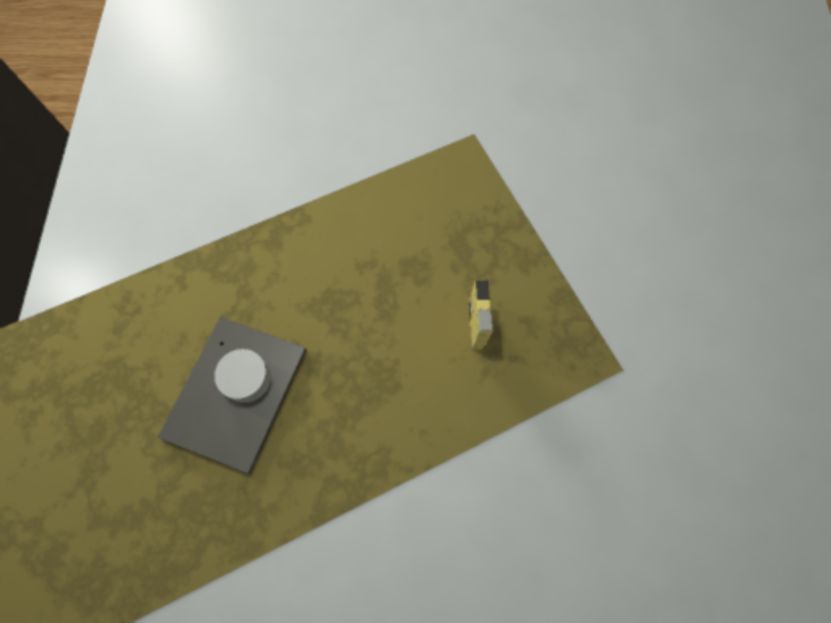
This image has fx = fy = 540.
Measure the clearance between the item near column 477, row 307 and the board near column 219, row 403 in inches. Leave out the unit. 6.5
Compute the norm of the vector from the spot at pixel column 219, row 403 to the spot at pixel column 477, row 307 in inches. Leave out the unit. 10.2
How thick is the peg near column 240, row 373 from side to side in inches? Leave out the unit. 1.8
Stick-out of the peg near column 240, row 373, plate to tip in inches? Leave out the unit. 0.9
